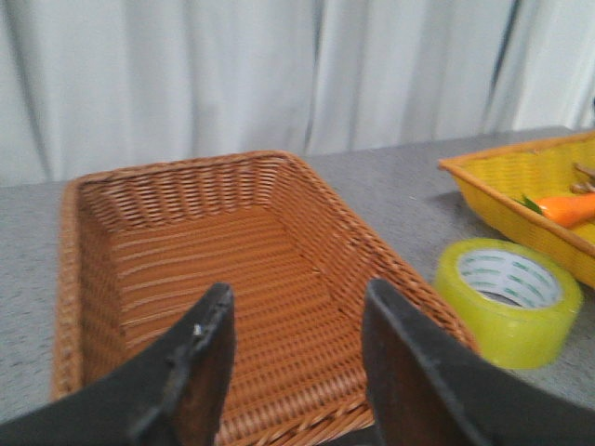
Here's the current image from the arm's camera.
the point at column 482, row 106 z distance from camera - 792 mm
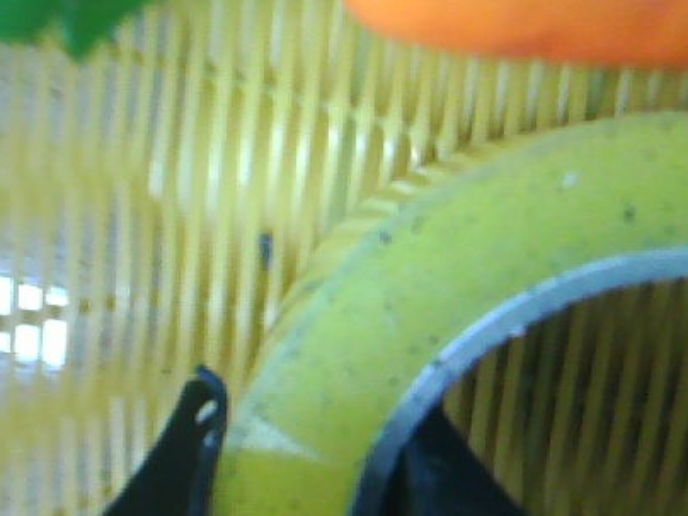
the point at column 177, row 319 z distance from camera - 168 mm
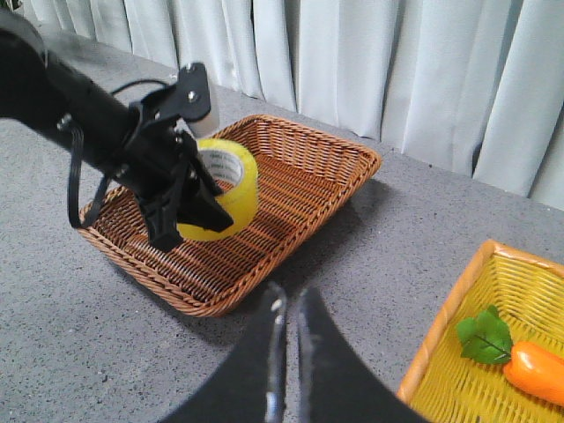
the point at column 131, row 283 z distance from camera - 508 mm
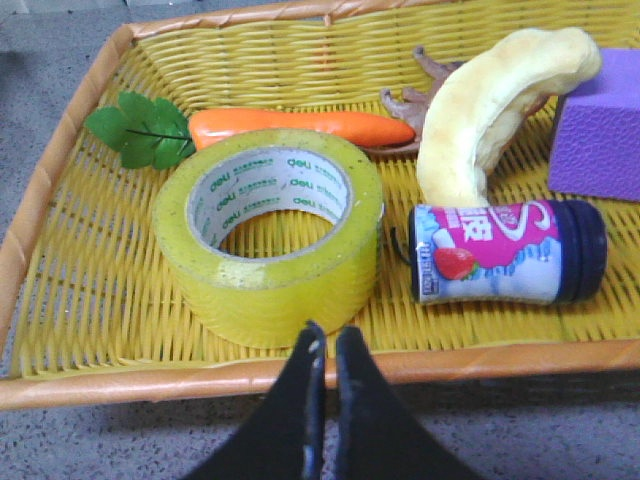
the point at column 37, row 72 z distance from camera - 465 mm
